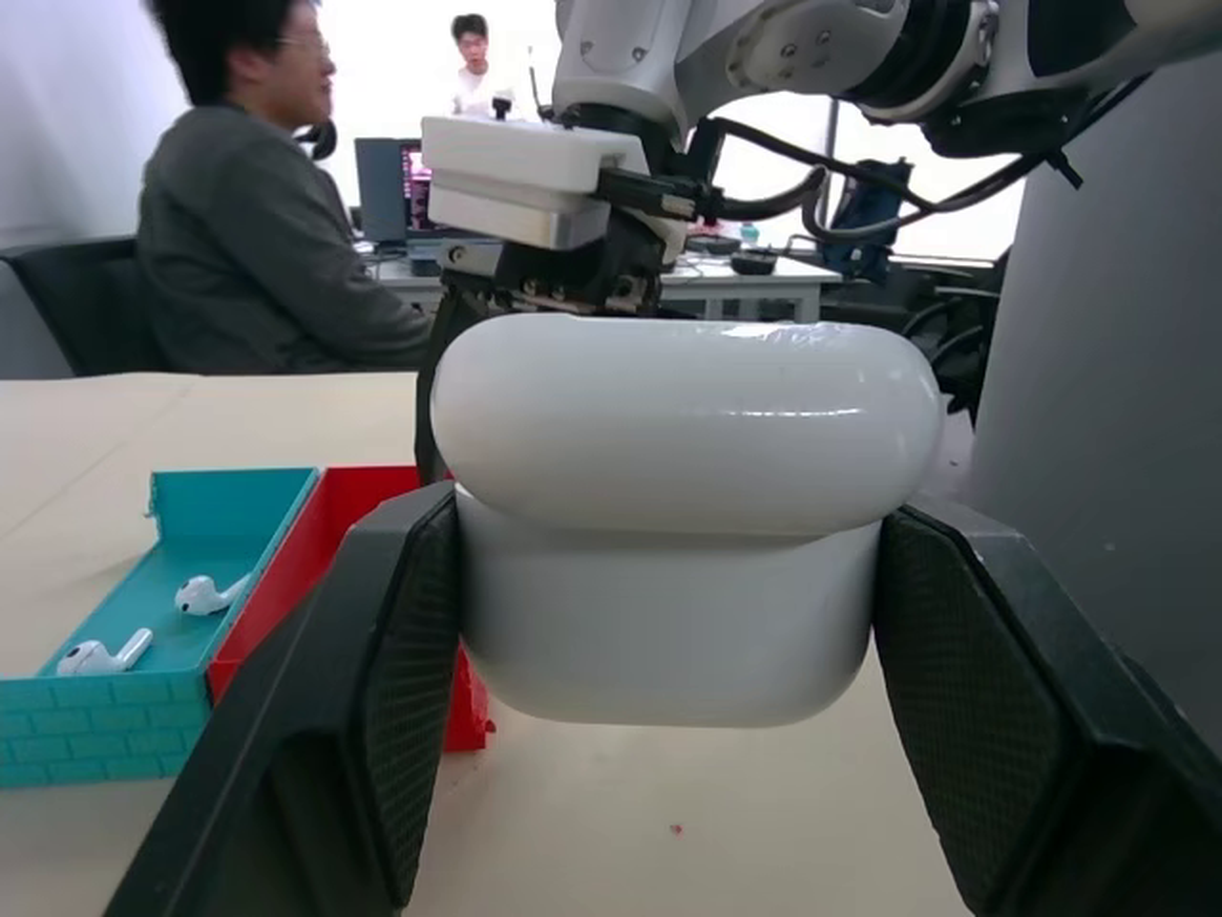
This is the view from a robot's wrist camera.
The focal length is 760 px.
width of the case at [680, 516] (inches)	2
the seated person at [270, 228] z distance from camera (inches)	37
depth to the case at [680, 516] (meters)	0.08
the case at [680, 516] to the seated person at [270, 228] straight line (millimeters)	1011
